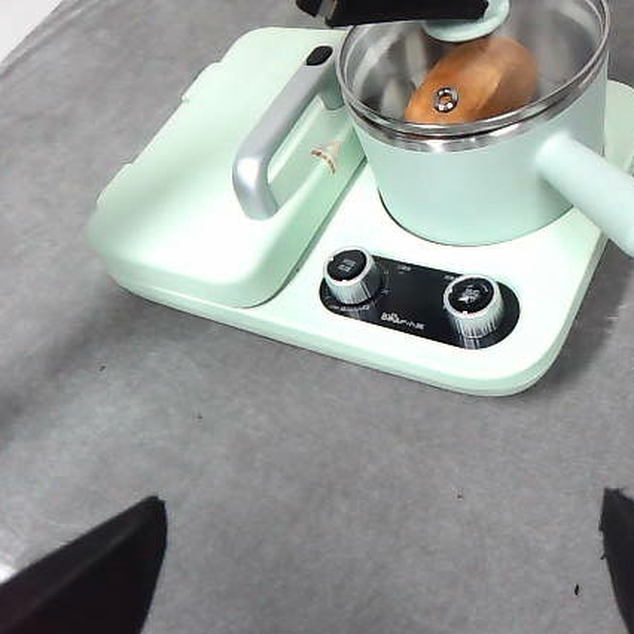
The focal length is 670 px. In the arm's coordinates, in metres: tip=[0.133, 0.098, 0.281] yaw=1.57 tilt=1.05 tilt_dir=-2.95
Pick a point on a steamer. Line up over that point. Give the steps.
Steamer: pixel (488, 165)
Spot straight below the gripper: below the image
Gap right in the image ≈ 0.019 m
Gap up in the image ≈ 0.254 m
Image right, in the arm's axes = (cos(yaw), sin(yaw)) = (cos(1.57), sin(1.57)) = (0.001, 1.000)
Image up, in the arm's axes = (-sin(yaw), cos(yaw)) = (-1.000, 0.001)
Move = gap right * image right + gap up * image up = 0.019 * (0.001, 1.000) + 0.254 * (-1.000, 0.001) = (-0.254, 0.019) m
Goal = tip + move = (0.133, 0.098) + (-0.254, 0.019) = (-0.121, 0.117) m
Distance to move = sqrt((-0.254)^2 + 0.019^2) = 0.255 m
Lined up already (within 0.02 m)? 0.255 >= 0.02, so no
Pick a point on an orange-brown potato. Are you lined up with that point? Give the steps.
Orange-brown potato: pixel (481, 82)
Spot straight below the gripper: below the image
Gap right in the image ≈ 0.022 m
Gap up in the image ≈ 0.302 m
Image right, in the arm's axes = (cos(yaw), sin(yaw)) = (cos(1.57), sin(1.57)) = (0.001, 1.000)
Image up, in the arm's axes = (-sin(yaw), cos(yaw)) = (-1.000, 0.001)
Move = gap right * image right + gap up * image up = 0.022 * (0.001, 1.000) + 0.302 * (-1.000, 0.001) = (-0.302, 0.022) m
Goal = tip + move = (0.133, 0.098) + (-0.302, 0.022) = (-0.169, 0.120) m
Distance to move = sqrt((-0.302)^2 + 0.022^2) = 0.303 m
Lined up (within 0.02 m)? 0.303 >= 0.02, so no
